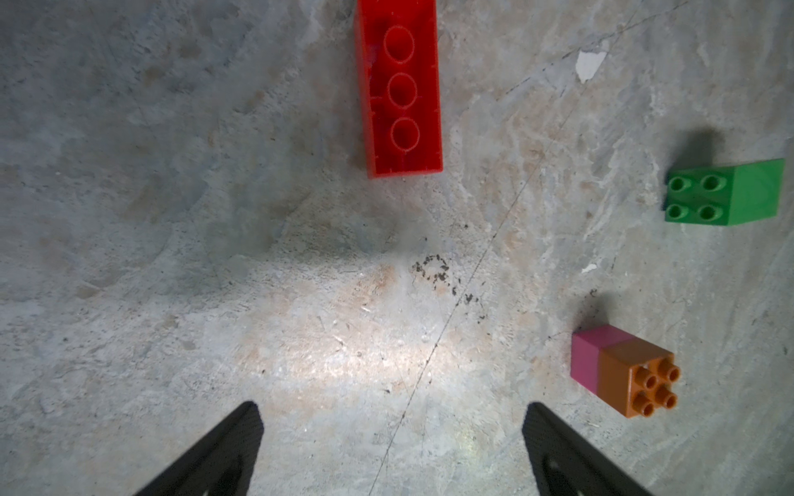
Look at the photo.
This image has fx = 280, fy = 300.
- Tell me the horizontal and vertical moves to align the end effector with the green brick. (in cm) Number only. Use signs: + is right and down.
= +18.9, -4.3
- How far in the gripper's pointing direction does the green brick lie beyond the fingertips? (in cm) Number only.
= 9.8
